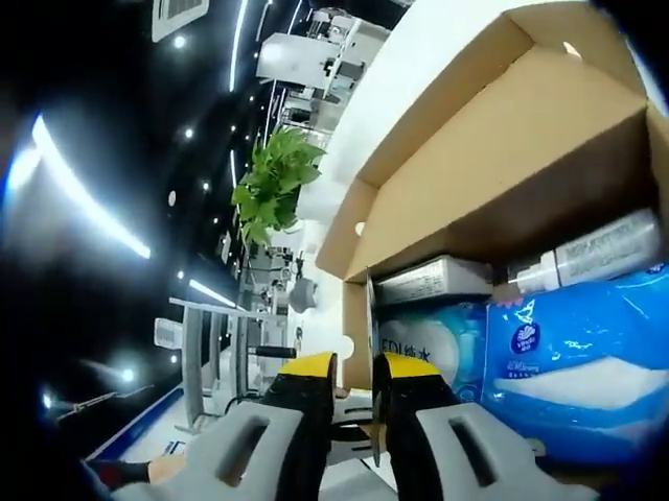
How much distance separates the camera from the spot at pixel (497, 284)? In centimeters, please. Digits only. 15.5
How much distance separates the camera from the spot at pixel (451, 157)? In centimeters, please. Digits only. 14.8
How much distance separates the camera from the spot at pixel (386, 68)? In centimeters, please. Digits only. 46.1
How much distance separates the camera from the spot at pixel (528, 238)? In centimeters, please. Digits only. 10.5
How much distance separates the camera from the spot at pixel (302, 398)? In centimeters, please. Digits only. 6.8
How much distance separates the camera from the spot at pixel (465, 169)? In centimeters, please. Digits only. 12.0
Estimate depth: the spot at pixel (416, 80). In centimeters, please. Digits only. 31.1
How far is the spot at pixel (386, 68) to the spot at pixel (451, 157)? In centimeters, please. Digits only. 56.3
